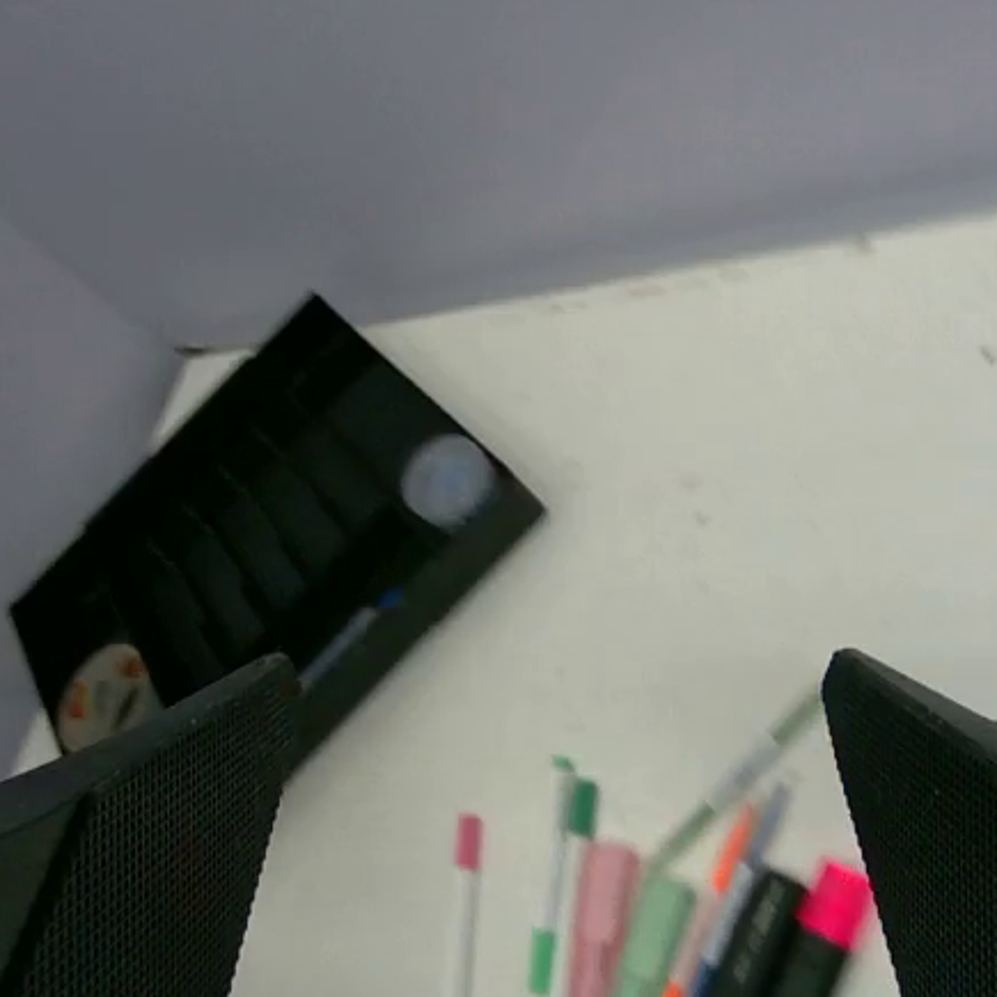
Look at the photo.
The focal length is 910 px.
### Is the pink cap at 833,913 small enough across to fit a 14 millimeters opening?
Nope.

### I'd like the distance from the camera to the orange highlighter. I need it in millimeters.
448 millimeters.

### If I'm looking through this camera, how far away is the pink cap at 833,913? I need it in millimeters.
407 millimeters.

